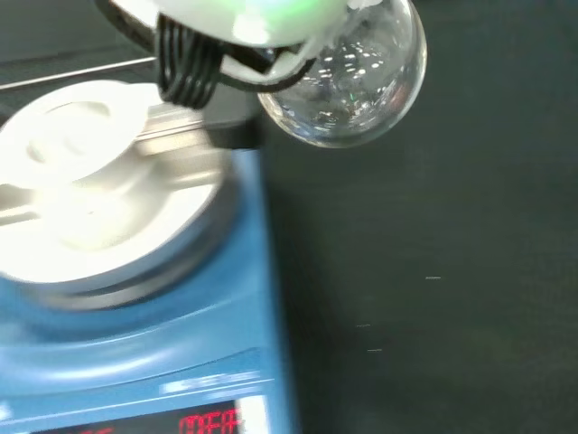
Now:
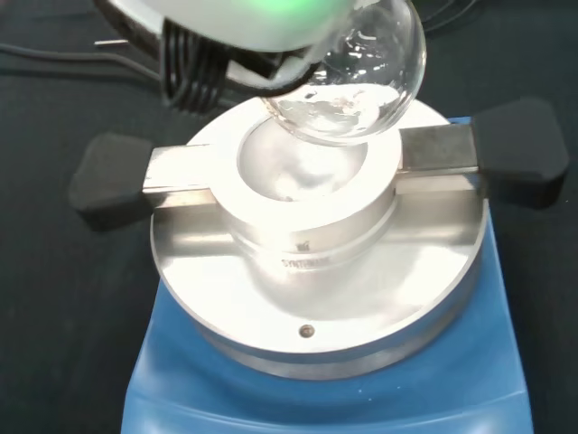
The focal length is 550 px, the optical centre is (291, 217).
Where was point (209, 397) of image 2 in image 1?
[22, 338]
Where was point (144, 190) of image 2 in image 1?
out of view
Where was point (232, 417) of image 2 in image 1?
[39, 348]
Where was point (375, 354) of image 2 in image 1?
[146, 278]
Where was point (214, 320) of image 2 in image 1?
[11, 269]
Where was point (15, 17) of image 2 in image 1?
out of view
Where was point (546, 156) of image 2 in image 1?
[245, 108]
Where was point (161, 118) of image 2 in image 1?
hidden
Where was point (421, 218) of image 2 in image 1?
[178, 171]
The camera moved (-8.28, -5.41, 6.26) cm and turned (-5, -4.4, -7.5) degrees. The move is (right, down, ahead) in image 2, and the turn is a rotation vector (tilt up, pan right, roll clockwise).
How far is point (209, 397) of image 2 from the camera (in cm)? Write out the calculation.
Same point in image 1: (22, 338)
Lens distortion: small
With the camera's turn undone = (22, 338) rotated by (5, 4.4, 7.5) degrees = (66, 254)
Parallax in x = 66 − 209 = -143 px
Pixels from centre = 66 − 291 = -225 px
Depth = (focal length × move right − pixels from centre × move ahead) ÷ parallax = (550 × (-8.28) − (-225) × 6.26) ÷ (-143) = (-4554 − (-1408.5)) ÷ (-143) = -3145.5 ÷ (-143) = 22.0 cm
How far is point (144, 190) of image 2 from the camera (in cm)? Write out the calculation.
Same point in image 1: out of view, so can't triangulate
Depth ≈ 22.0 cm
